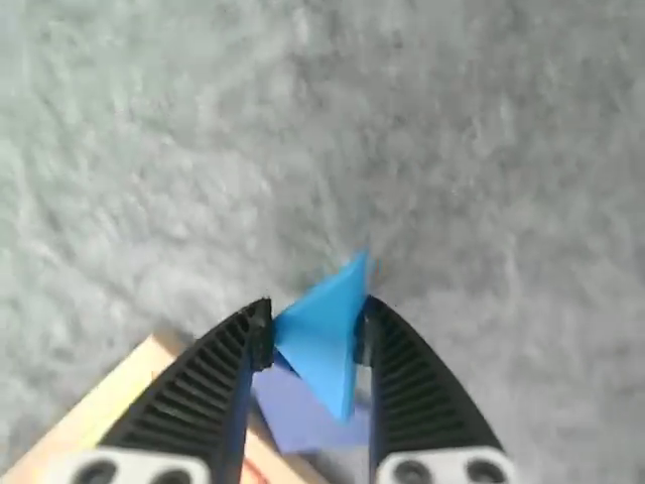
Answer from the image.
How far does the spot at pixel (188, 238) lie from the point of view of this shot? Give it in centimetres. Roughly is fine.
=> ~15 centimetres
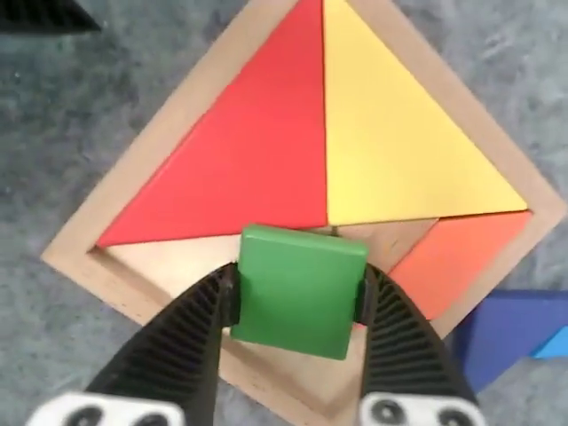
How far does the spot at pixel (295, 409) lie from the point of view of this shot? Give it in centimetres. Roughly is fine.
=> ~15 centimetres
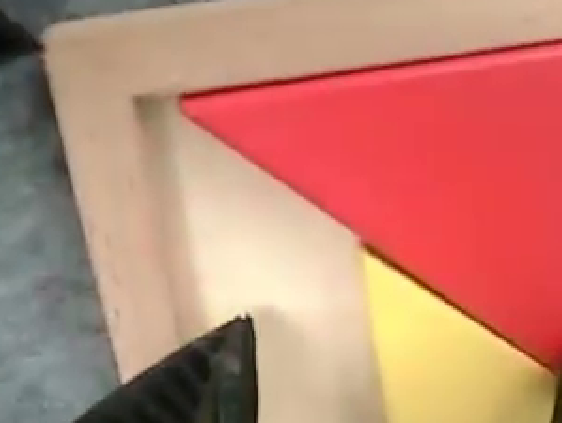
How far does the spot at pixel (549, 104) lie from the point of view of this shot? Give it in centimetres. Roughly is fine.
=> ~11 centimetres
